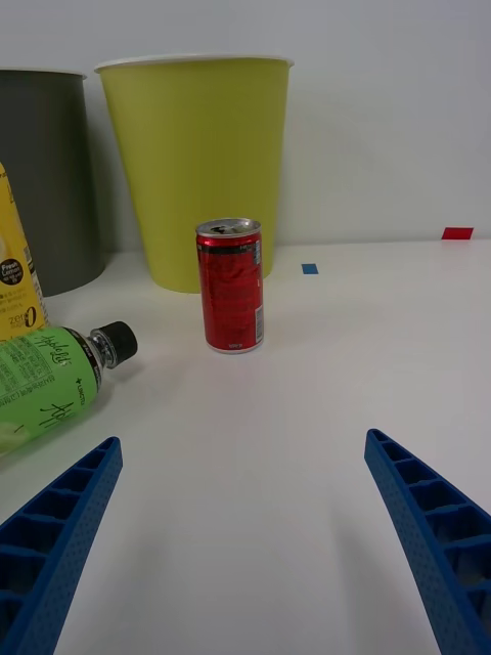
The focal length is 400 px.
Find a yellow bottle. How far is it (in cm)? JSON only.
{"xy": [20, 299], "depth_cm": 32.3}
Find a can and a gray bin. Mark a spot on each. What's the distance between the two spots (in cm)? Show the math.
Can: pixel (230, 260), depth ~ 30.1 cm
Gray bin: pixel (45, 154), depth ~ 40.5 cm
Difference in the image plane ~ 23.0 cm
Depth difference = 40.5 - 30.1 = 10.4 cm
Total distance = sqrt(difference in the image plane**2 + depth difference**2) = sqrt(23.0**2 + 10.4**2) = 25.2 cm
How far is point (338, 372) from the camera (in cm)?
31.8
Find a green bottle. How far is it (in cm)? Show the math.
Pixel: (41, 381)
Edges: (34, 333), (77, 413)
Size in the image = sqrt((77 - 34)**2 + (413 - 333)**2) = 91 px
Real size ~ 5.9 cm
Distance = focal length * real size / size in the image = 400 * 5.9 / 91 = 25.9 cm
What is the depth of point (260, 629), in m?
0.162
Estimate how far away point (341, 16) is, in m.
0.469
